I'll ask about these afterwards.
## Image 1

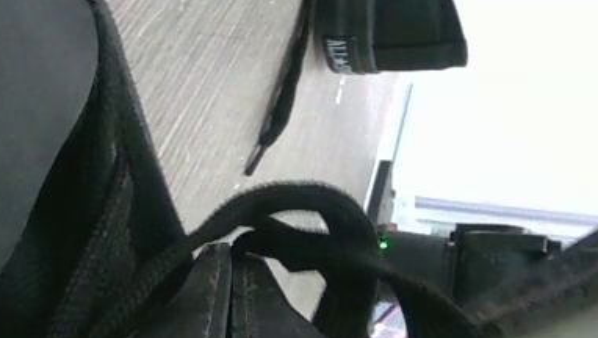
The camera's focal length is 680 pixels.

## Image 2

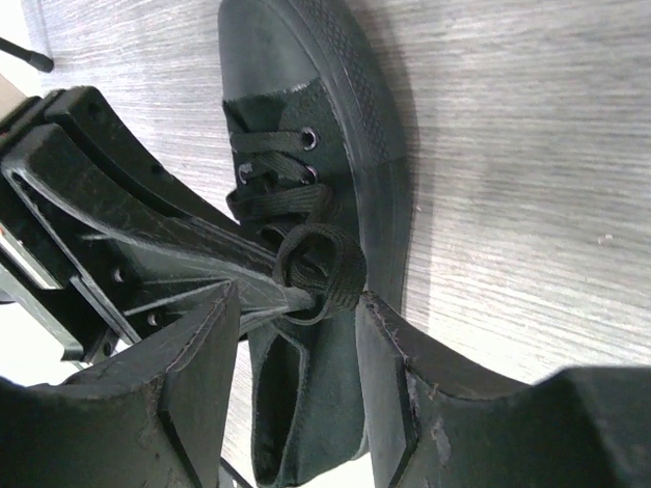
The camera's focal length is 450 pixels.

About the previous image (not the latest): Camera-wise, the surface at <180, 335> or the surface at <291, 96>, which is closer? surface at <180, 335>
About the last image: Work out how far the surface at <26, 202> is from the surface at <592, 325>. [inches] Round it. 8
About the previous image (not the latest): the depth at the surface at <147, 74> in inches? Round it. 7
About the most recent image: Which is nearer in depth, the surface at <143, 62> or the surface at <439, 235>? surface at <439, 235>
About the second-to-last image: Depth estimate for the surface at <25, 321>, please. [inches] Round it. 3
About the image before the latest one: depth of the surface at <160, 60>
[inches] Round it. 8
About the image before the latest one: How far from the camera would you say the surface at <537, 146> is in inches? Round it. 33
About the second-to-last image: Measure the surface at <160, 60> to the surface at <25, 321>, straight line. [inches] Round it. 5
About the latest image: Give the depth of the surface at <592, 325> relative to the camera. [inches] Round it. 7
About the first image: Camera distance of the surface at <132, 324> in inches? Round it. 4
